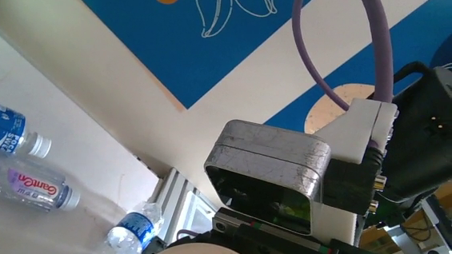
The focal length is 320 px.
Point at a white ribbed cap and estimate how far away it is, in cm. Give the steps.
Location: (42, 145)
Endpoints: (36, 155), (42, 136)
Size in the image = √((42 - 36)² + (155 - 136)²) = 20 px
Real size ≈ 2.8 cm
Distance = focal length × real size / size in the image = 320 × 2.8 / 20 = 44.8 cm
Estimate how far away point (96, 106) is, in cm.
68.2
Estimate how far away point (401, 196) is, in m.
0.181
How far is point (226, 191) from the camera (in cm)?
14.1
